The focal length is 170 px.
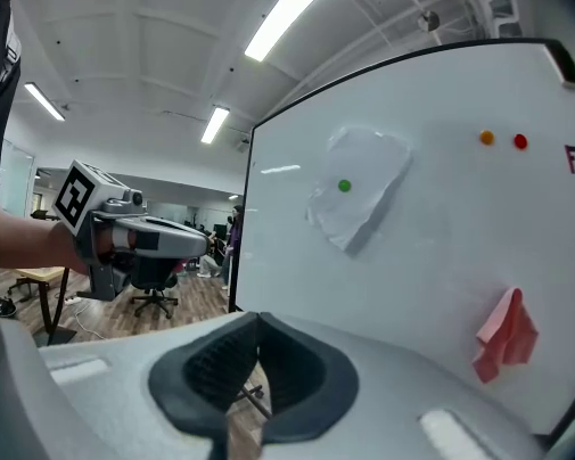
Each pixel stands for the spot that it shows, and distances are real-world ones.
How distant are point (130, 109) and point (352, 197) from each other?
16.773ft

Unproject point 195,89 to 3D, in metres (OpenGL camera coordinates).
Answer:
(-1.670, 2.736, -2.418)

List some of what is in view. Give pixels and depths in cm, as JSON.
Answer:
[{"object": "sheet", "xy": [354, 197], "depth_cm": 43.8}]

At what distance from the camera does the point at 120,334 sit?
111.3 centimetres

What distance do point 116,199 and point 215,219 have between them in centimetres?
514.8

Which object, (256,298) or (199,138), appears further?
(199,138)

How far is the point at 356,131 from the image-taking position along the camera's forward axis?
43.9cm

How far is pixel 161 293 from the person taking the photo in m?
1.890

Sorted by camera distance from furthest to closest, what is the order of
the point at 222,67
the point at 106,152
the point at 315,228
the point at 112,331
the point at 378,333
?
1. the point at 106,152
2. the point at 222,67
3. the point at 112,331
4. the point at 315,228
5. the point at 378,333

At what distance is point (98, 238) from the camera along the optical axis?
115mm

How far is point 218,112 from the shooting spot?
6.935 feet

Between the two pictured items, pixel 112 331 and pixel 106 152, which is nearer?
pixel 112 331

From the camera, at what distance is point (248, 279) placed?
72.0 centimetres

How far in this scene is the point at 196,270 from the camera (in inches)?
148.59

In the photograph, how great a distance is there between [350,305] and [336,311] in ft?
0.145

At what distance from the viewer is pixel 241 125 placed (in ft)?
11.890

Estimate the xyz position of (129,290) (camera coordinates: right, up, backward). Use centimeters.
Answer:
(-252.6, -103.3, -200.1)

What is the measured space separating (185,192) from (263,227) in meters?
4.507
